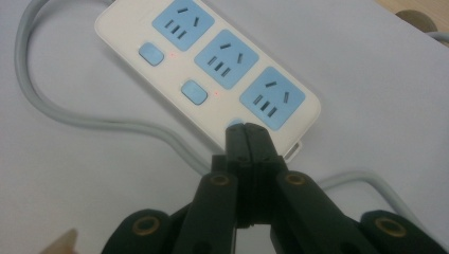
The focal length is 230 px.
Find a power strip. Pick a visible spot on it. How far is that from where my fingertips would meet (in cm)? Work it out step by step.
Where the fingertips would meet: pixel (242, 140), depth ≈ 11.2 cm
Power strip: pixel (211, 71), depth ≈ 16.1 cm
Ahead = object depth - fingertip depth = 16.1 - 11.2 = 4.9 cm
Right of the fingertips ≈ -1.8 cm
Down from the fingertips ≈ -4.5 cm
Distance = √(ahead² + right² + down²) = √(4.9² + (-1.8)² + (-4.5)²) = 6.9 cm
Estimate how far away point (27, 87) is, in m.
0.184
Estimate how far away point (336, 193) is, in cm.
17.8
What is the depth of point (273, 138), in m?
0.154
